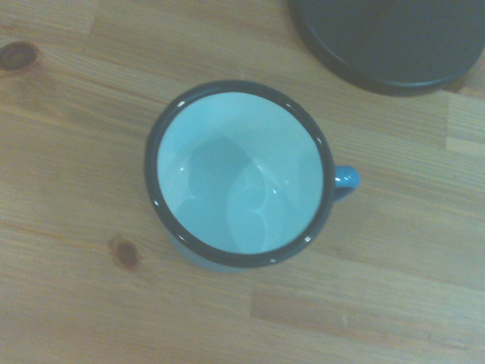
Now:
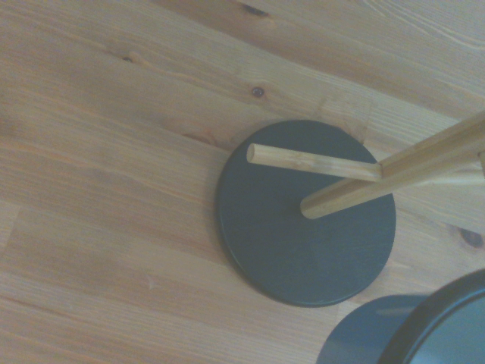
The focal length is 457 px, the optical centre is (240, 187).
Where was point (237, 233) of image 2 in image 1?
[335, 18]
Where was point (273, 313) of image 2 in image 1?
[381, 106]
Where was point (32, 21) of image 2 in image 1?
out of view
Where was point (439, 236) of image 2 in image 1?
out of view
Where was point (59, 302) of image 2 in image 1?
[153, 89]
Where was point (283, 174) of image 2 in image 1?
out of view
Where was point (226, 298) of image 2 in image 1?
[327, 90]
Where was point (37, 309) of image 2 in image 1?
[131, 95]
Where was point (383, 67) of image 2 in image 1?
out of view
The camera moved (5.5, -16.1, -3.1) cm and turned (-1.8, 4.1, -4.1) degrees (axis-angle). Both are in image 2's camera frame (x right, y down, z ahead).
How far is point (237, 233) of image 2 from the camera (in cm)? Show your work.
In image 1: (335, 18)
Lens distortion: small
With the camera's turn undone = (335, 18) rotated by (1.8, -4.1, 4.1) degrees = (315, 10)
Parallax in y = 10 - 233 = -223 px
Pixels from centre = 10 - 187 = -177 px
Depth = (focal length * move down - pixels from centre * move ahead) / parallax = (457 * (-16.1) - (-177) * (-3.1)) / (-223) = (-7357.7 - 548.7) / (-223) = -7906.4 / (-223) = 35.5 cm
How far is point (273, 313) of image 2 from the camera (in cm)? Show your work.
In image 1: (381, 106)
Lens distortion: small
With the camera's turn undone = (381, 106) rotated by (1.8, -4.1, 4.1) degrees = (352, 102)
Parallax in y = 102 - 313 = -211 px
Pixels from centre = 102 - 187 = -85 px
Depth = (focal length * move down - pixels from centre * move ahead) / parallax = (457 * (-16.1) - (-85) * (-3.1)) / (-211) = (-7357.7 - 263.5) / (-211) = -7621.2 / (-211) = 36.1 cm
